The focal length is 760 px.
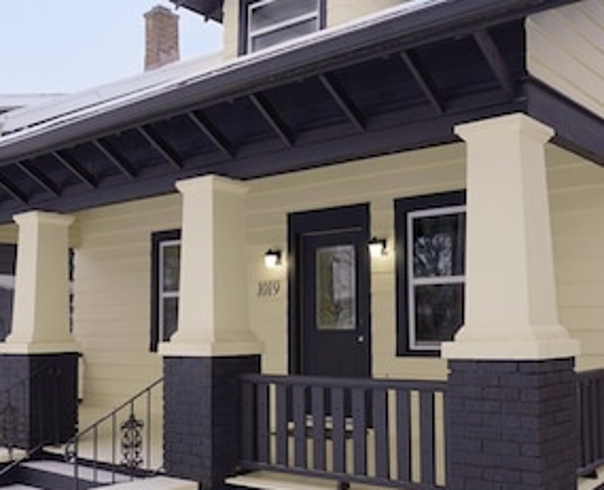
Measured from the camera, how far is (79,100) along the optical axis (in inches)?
464

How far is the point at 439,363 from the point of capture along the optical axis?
6922 millimetres

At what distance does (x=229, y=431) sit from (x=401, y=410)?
5.17ft

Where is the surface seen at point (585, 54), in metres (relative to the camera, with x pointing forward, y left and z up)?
(5.74, -2.07, 1.39)

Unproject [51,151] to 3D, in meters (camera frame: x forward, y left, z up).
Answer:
(7.11, 2.36, 0.88)

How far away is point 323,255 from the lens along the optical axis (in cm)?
803

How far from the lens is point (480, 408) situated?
15.1ft

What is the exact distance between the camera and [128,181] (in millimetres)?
7215

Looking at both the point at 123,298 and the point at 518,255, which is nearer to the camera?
the point at 518,255

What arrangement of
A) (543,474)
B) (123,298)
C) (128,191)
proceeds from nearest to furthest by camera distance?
1. (543,474)
2. (128,191)
3. (123,298)

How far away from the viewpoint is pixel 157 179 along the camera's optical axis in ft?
22.7

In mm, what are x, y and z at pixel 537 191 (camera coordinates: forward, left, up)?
(4878, -1470, 328)

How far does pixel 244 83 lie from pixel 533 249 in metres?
2.25

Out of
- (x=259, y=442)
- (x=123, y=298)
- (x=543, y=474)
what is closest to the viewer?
(x=543, y=474)

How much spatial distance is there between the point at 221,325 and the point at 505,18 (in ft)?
10.6

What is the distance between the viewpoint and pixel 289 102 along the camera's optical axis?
5816 mm

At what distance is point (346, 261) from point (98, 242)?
4198 millimetres

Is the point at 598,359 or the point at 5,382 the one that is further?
the point at 5,382

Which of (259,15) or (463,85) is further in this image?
(259,15)

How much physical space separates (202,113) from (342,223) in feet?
7.07

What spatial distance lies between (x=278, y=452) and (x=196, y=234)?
6.32 feet

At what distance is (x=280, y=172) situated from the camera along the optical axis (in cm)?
606

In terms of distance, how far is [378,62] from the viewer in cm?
521
